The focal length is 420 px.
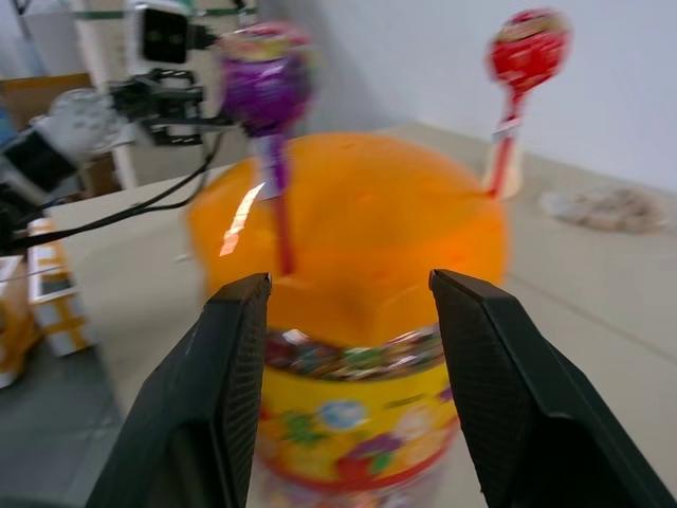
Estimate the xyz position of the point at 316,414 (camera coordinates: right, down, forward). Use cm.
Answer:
(-0.5, 6.3, 16.0)

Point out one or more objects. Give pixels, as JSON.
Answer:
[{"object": "purple lollipop", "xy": [266, 80]}]

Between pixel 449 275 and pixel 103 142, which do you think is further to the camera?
pixel 103 142

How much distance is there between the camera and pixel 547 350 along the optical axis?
0.065 metres

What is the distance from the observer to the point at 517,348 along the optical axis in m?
0.065

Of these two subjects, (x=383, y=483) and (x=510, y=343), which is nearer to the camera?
(x=510, y=343)

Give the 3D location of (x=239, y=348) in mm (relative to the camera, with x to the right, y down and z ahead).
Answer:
(-15, 16, 67)

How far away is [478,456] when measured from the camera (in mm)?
75

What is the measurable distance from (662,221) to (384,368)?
0.578 meters

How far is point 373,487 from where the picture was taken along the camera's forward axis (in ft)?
0.613

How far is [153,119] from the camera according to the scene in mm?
320

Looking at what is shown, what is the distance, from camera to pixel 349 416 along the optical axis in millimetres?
158

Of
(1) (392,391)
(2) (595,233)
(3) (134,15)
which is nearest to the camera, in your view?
(1) (392,391)

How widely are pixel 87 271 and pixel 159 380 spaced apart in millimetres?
507

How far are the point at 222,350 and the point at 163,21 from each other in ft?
1.079

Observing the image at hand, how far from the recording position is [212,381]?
60 mm

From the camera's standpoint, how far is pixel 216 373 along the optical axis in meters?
0.061

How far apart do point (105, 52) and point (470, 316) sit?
1062mm
